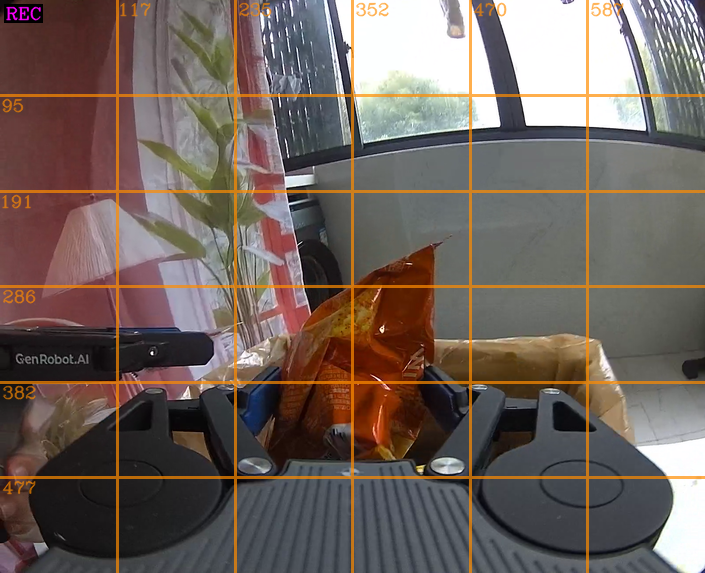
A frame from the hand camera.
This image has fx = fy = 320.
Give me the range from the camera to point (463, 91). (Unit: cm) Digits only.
121.9
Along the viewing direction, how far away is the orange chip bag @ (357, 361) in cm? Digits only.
12.1
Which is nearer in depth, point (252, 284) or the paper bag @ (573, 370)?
paper bag @ (573, 370)
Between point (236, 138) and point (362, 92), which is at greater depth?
point (362, 92)
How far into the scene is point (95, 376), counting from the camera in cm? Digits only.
10.1
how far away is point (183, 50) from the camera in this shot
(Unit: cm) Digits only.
47.9
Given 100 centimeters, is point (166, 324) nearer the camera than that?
yep
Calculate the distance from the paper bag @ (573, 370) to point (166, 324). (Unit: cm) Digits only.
59.2
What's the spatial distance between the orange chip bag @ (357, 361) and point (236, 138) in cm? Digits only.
67.9
